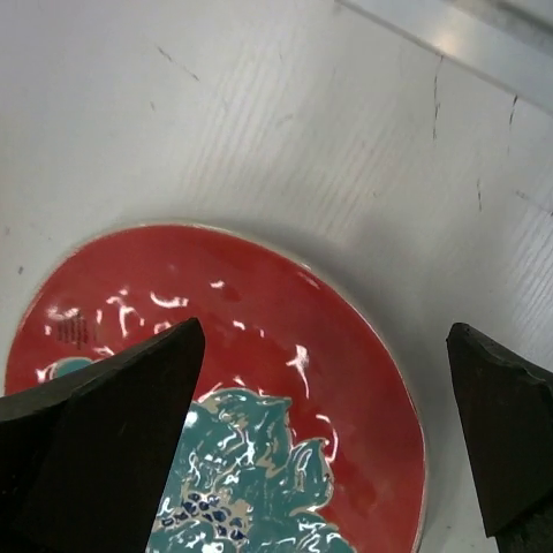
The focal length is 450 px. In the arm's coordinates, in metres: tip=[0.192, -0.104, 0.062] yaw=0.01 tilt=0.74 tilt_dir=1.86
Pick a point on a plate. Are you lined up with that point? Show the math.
Plate: pixel (301, 455)
Going straight down, the gripper lands at: (348, 310)
Error right in the picture ≈ -0.025 m
Error up in the picture ≈ -0.074 m
Picture right, in the arm's axes = (cos(yaw), sin(yaw)) = (cos(0.01), sin(0.01)) = (1.000, 0.010)
Picture up, in the arm's axes = (-sin(yaw), cos(yaw)) = (-0.010, 1.000)
Move = error right × picture right + error up × picture up = -0.025 × (1.000, 0.010) + (-0.074) × (-0.010, 1.000) = (-0.024, -0.074) m
New position = tip + move = (0.192, -0.104) + (-0.024, -0.074) = (0.168, -0.178) m
Length of the move = √((-0.024)² + (-0.074)²) = 0.078 m
Lined up (within 0.02 m)? 0.078 ≥ 0.02, so no
